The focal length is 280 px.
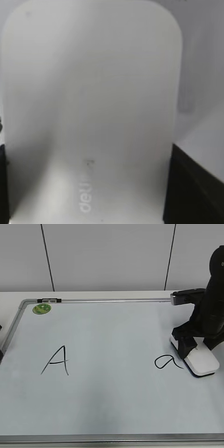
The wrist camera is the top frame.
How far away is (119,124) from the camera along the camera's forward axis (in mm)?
100

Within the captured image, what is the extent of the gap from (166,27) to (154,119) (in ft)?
0.103

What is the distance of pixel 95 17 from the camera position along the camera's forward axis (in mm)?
90

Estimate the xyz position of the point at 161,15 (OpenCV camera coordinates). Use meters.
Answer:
(0.016, -0.031, 0.093)

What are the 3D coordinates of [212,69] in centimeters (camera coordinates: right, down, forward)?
(4.8, -2.0, 14.0)

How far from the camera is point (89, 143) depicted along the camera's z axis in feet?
0.331

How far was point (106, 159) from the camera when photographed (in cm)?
10.3

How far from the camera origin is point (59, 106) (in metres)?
0.097

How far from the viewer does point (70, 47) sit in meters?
0.092

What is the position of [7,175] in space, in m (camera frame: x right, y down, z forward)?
(-0.039, 0.023, 0.103)

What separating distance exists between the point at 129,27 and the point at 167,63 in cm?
1.8

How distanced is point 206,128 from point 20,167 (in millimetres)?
96

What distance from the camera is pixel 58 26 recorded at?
0.295ft

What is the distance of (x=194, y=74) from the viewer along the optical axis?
0.140m

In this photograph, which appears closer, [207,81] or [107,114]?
[107,114]

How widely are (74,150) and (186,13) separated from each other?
8.0 cm

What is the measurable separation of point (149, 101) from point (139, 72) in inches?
0.44

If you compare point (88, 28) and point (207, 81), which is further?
point (207, 81)

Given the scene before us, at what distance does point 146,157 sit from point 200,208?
0.028 metres

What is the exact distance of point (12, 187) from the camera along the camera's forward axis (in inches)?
4.17
